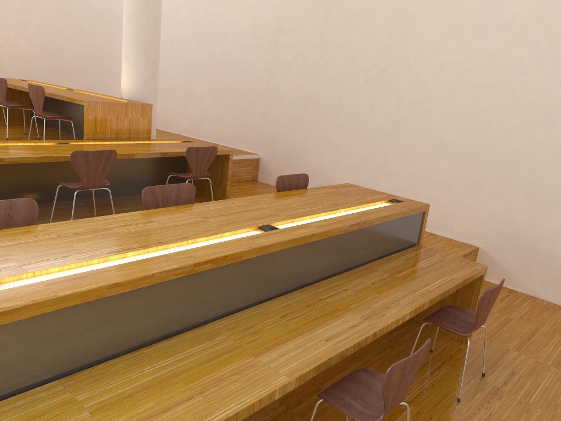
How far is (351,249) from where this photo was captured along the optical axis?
301 centimetres

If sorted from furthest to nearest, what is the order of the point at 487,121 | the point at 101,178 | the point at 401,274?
the point at 487,121 → the point at 101,178 → the point at 401,274

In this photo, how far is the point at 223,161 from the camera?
5377mm

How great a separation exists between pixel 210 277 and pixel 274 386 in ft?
1.88

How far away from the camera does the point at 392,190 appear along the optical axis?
5481 millimetres

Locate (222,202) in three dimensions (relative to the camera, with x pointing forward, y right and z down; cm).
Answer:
(305, -36, -5)

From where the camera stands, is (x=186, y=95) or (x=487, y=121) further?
(x=186, y=95)

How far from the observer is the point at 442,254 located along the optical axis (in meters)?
3.57

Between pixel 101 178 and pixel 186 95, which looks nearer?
pixel 101 178

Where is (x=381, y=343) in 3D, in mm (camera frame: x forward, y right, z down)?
(3406, 709, 935)

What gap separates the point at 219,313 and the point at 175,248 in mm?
366

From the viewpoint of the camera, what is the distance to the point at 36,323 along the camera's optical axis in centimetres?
159

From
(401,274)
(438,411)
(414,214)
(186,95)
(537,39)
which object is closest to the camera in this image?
(438,411)

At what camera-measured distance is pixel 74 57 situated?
817cm

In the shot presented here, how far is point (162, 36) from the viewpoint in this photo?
26.0 feet

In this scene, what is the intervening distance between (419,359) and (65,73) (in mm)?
7929

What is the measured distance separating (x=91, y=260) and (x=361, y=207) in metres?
2.00

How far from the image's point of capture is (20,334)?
61.4 inches

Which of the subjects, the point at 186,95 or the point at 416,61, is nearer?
the point at 416,61

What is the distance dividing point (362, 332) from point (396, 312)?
34 centimetres

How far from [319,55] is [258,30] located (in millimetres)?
1116

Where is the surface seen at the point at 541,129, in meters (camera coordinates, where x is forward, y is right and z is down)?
(4.41, 2.37, -0.73)

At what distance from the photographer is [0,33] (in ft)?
23.8
